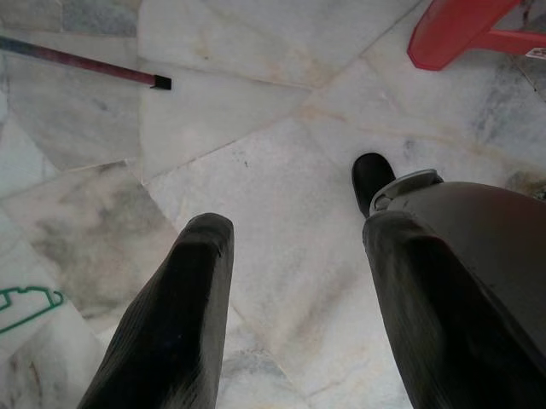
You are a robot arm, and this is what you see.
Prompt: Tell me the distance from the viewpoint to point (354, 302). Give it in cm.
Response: 64

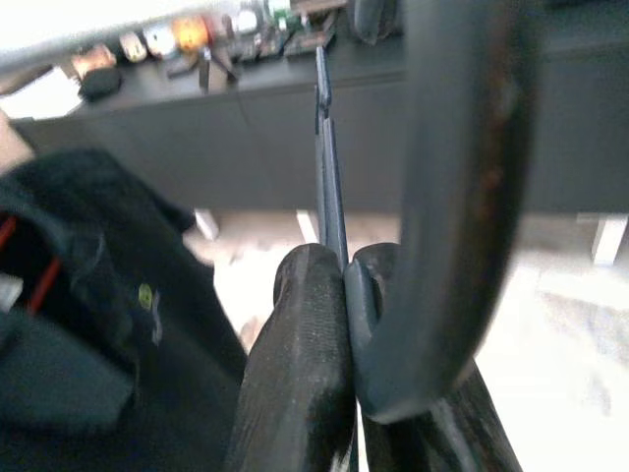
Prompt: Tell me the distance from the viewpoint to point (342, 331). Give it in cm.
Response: 6

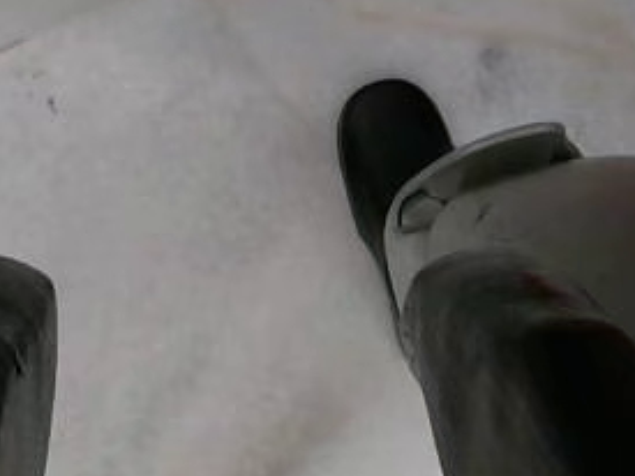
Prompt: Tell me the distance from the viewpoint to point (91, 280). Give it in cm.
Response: 63

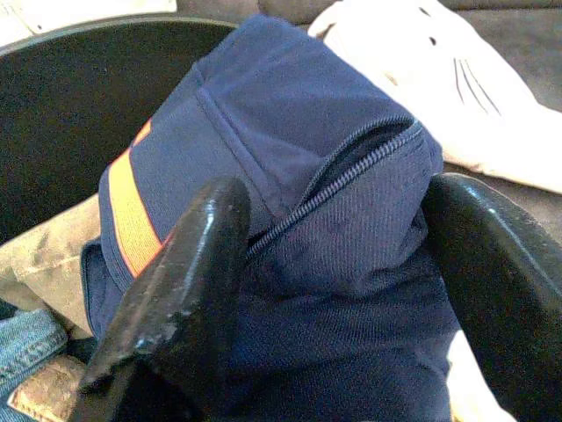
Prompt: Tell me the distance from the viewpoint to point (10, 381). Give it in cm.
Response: 16

